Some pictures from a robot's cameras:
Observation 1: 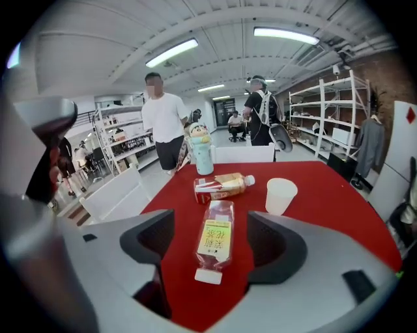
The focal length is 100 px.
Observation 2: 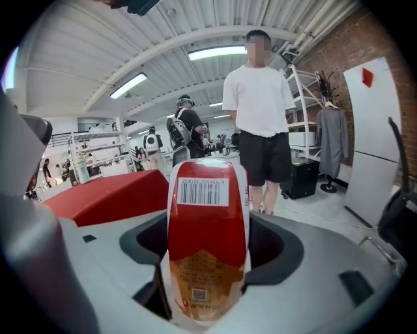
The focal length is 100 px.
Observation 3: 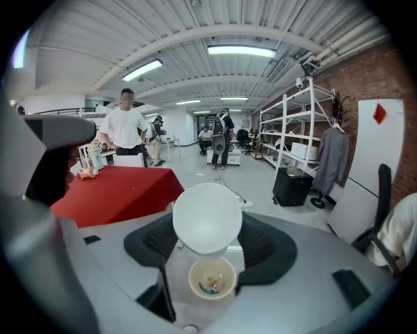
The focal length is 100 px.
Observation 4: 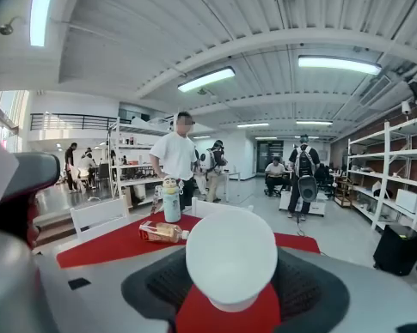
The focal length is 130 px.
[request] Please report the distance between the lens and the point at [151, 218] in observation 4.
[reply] 636 mm
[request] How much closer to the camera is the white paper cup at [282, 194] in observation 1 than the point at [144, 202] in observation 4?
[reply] 2629 mm
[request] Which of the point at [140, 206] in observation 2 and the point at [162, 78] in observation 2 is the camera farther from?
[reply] the point at [162, 78] in observation 2
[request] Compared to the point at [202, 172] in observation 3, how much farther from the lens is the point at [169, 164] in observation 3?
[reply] 630 mm
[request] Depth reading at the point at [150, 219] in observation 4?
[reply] 627 mm
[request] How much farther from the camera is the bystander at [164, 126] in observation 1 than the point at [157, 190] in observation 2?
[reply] 591 mm
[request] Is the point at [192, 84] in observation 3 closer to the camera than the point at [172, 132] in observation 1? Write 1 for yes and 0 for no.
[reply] 0
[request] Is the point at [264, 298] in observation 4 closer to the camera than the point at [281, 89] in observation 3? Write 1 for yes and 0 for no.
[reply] 1
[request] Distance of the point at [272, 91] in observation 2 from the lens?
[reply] 506 mm
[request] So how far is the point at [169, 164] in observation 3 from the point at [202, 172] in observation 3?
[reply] 1299 mm
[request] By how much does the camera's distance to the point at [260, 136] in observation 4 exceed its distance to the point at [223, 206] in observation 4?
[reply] 4656 mm
